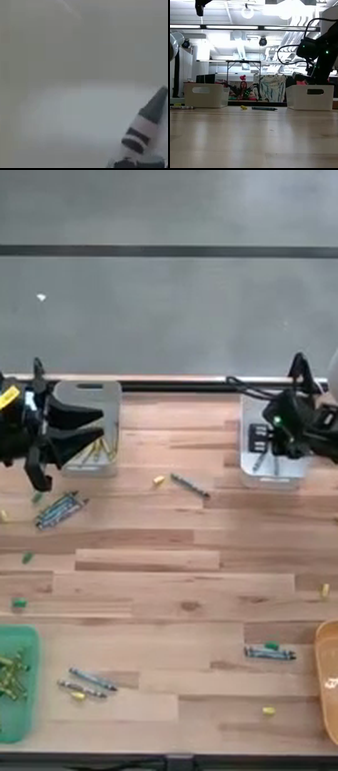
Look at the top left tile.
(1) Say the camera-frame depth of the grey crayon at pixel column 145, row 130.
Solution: Maybe 12.6 centimetres.
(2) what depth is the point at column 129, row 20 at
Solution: The depth is 13.7 centimetres.
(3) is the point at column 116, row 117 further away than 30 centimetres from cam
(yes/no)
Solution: No.
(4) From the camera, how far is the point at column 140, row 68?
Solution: 13.3 centimetres or so.
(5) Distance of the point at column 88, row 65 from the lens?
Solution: Approximately 14.1 centimetres.
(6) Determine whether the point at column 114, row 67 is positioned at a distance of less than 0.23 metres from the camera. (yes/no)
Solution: Yes.
